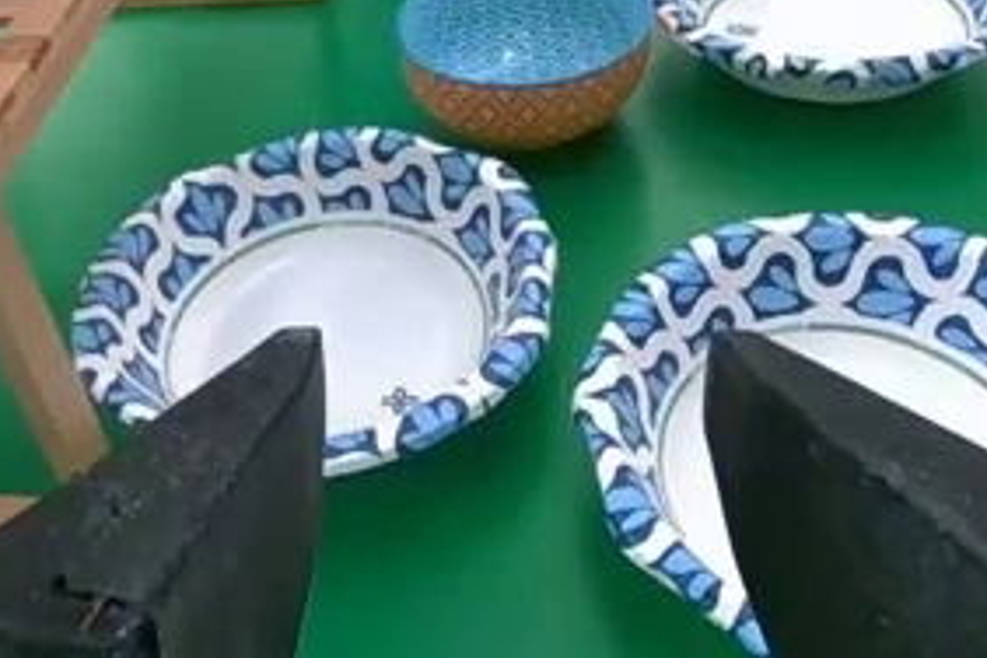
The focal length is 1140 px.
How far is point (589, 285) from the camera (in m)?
0.465
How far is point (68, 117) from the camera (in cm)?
61.0
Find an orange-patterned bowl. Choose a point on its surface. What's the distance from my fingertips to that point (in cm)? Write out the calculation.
Where the fingertips would meet: pixel (520, 378), depth ~ 11.0 cm
Orange-patterned bowl: pixel (526, 29), depth ~ 57.4 cm
Ahead = object depth - fingertip depth = 57.4 - 11.0 = 46.4 cm
Right of the fingertips ~ 4.6 cm
Down from the fingertips ~ -9.5 cm
Distance = sqrt(ahead**2 + right**2 + down**2) = sqrt(46.4**2 + 4.6**2 + (-9.5)**2) = 47.6 cm
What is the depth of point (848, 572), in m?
0.079
